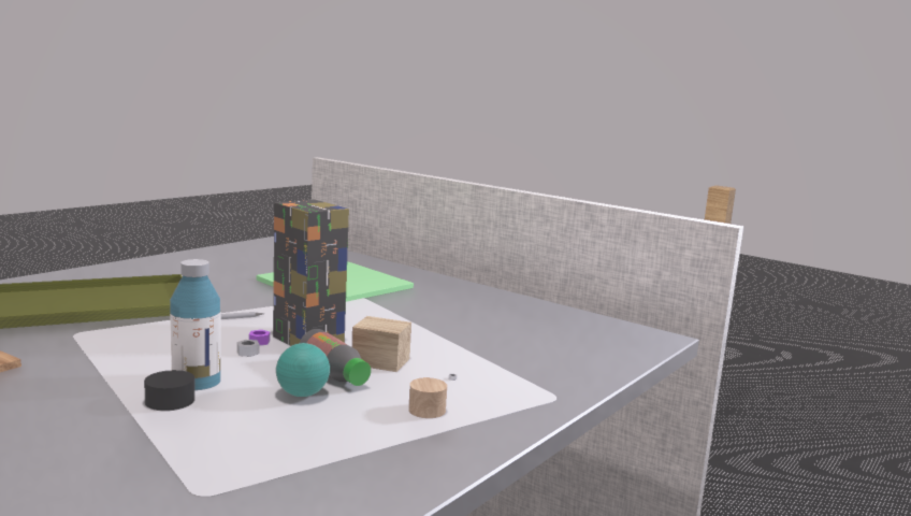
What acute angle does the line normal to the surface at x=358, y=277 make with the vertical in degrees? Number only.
0
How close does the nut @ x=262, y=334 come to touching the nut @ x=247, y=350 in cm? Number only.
1.4
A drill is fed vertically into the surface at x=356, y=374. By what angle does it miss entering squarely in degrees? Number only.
89
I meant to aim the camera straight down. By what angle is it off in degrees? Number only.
77
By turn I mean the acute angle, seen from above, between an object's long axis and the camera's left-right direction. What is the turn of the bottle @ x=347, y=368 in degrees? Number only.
51
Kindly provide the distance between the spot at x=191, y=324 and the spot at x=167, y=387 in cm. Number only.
7.7
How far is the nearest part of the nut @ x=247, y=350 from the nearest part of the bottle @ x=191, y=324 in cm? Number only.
6.5
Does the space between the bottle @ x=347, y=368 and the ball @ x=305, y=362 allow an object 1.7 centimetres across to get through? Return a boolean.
False
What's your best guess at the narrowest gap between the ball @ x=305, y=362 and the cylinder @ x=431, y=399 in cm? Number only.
9.5
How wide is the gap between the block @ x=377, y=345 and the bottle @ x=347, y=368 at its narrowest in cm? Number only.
1.3
